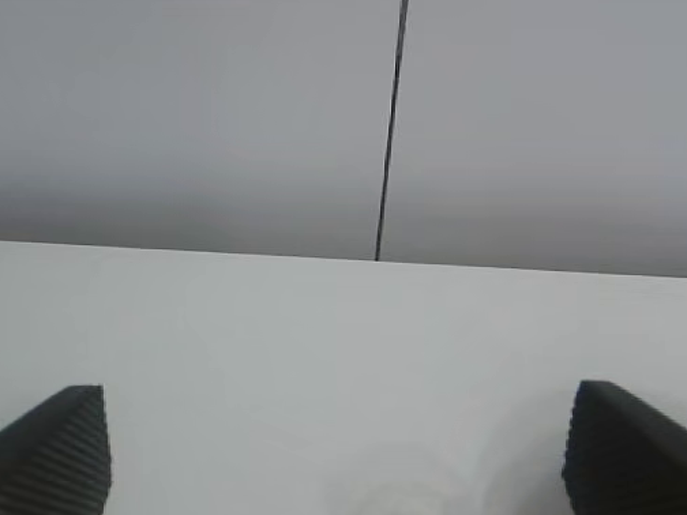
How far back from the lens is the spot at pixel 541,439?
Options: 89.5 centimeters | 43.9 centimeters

43.9 centimeters

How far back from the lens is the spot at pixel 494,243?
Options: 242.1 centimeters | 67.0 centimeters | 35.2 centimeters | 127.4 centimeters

67.0 centimeters

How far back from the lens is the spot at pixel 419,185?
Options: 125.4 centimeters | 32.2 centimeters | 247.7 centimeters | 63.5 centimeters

63.5 centimeters

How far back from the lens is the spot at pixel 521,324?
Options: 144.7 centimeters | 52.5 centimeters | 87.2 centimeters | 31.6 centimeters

52.5 centimeters

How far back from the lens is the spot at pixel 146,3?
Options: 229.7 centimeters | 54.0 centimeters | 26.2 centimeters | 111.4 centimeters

54.0 centimeters

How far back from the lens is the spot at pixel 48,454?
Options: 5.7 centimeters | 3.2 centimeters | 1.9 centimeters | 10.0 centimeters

10.0 centimeters

